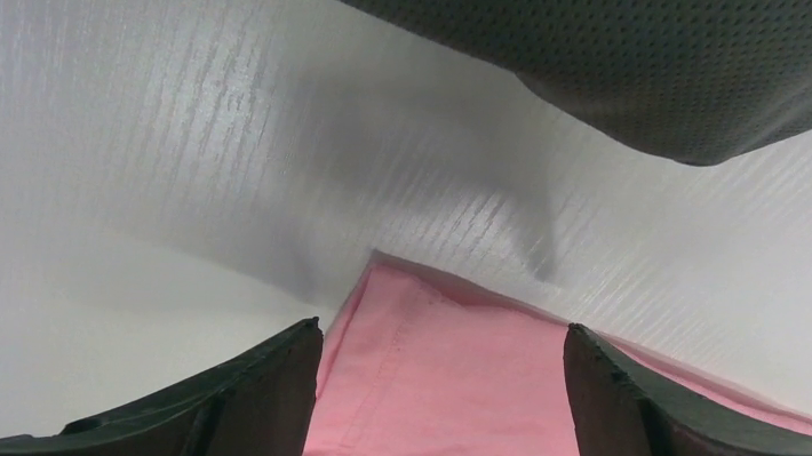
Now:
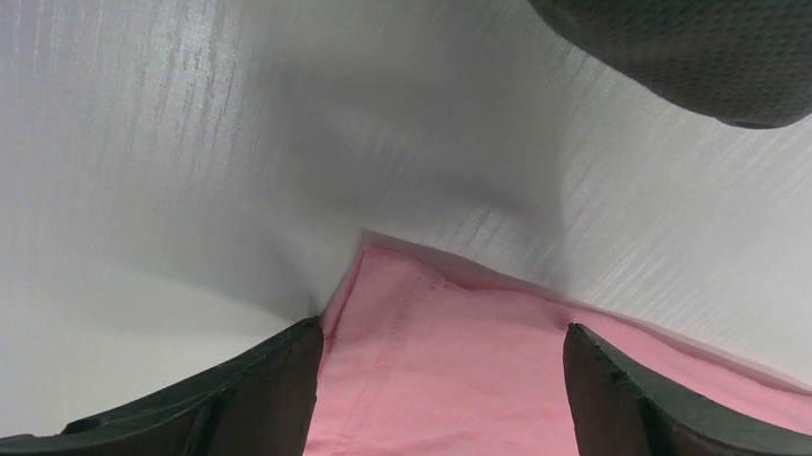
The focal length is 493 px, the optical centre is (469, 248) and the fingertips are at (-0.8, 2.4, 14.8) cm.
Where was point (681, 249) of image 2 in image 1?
[653, 271]
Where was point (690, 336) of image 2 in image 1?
[666, 354]
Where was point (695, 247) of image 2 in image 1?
[667, 269]
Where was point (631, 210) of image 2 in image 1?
[609, 235]
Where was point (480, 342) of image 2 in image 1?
[474, 355]
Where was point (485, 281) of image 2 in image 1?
[478, 299]
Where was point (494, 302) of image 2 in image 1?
[487, 317]
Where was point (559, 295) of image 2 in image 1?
[546, 313]
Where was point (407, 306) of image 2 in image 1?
[408, 320]
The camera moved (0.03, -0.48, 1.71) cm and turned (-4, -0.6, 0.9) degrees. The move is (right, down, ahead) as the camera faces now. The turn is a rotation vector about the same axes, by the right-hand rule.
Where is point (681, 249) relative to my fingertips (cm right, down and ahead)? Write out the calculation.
In image 1: (653, 271)
Lens distortion: small
Without the rotation = (653, 271) rotated by (4, 0.6, -0.9) degrees = (659, 234)
Parallax in x = 659 - 681 = -22 px
Pixels from centre = 659 - 469 = 190 px
Depth = (focal length · move right - pixels from centre · move ahead) / parallax = (493 · 0.03 - 190 · 1.71) / (-22) = (14.79 - 324.9) / (-22) = -310.11 / (-22) = 14.1 cm
Right of the camera = (x - centre x) · depth / focal length = (681 - 469) · 14.1 / 493 = 6.1 cm
Down from the camera = (y - centre y) · depth / focal length = (249 - 248) · 14.1 / 493 = 0.0 cm
Offset = (right, down, depth) - fingertips = (6.1, 0.0, 14.1) - (-0.8, 2.4, 14.8) = (6.9, -2.4, -0.7) cm
Would the fingertips close on that exact spot? no
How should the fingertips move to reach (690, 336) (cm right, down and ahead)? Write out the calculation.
In image 1: (666, 354)
Lens distortion: small
Without the rotation = (666, 354) rotated by (4, 0.6, -0.9) degrees = (671, 316)
Parallax in y = 316 - 336 = -20 px
Pixels from centre = 316 - 248 = 68 px
Depth = (focal length · move down - pixels from centre · move ahead) / parallax = (493 · (-0.48) - 68 · 1.71) / (-20) = (-236.64 - 116.28) / (-20) = -352.92 / (-20) = 17.6 cm
Right of the camera = (x - centre x) · depth / focal length = (690 - 469) · 17.6 / 493 = 7.9 cm
Down from the camera = (y - centre y) · depth / focal length = (336 - 248) · 17.6 / 493 = 3.1 cm
Offset = (right, down, depth) - fingertips = (7.9, 3.1, 17.6) - (-0.8, 2.4, 14.8) = (8.7, 0.7, 2.8) cm
Would the fingertips close on that exact spot? no
